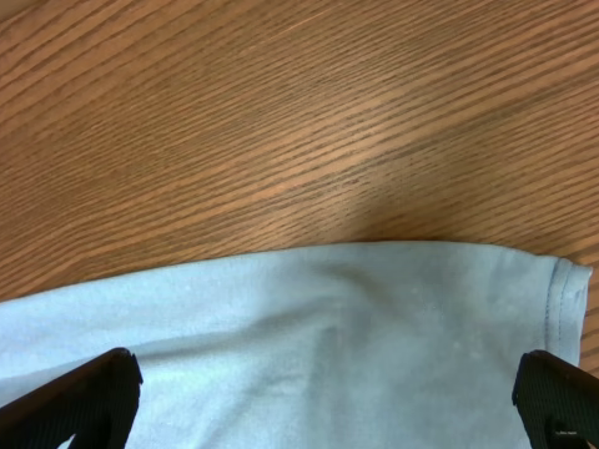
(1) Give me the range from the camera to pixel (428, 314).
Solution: Approximately 21.5 cm.
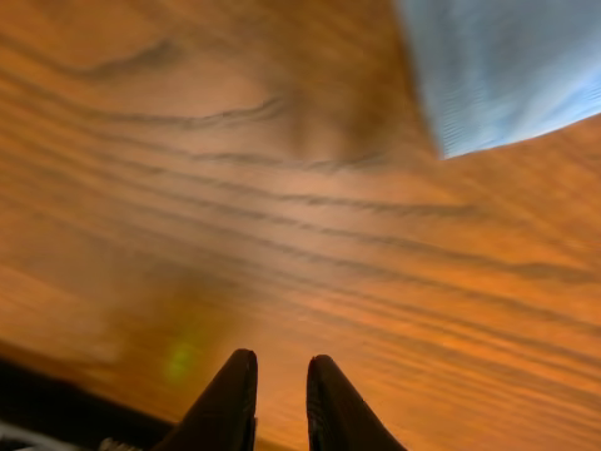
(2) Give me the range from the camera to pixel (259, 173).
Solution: Approximately 12.0 cm.
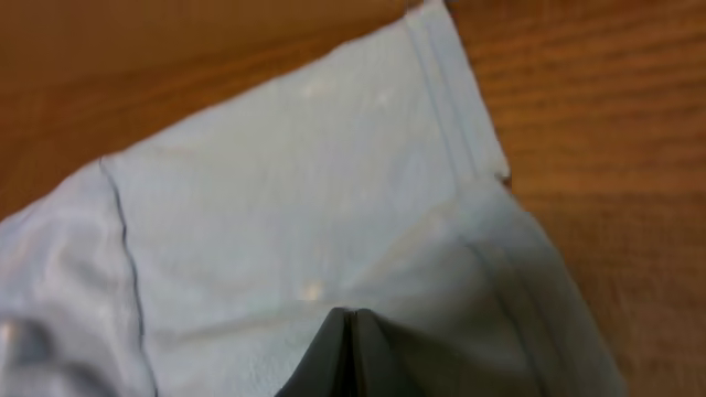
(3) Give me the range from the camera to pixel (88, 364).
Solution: Approximately 14.3 cm.
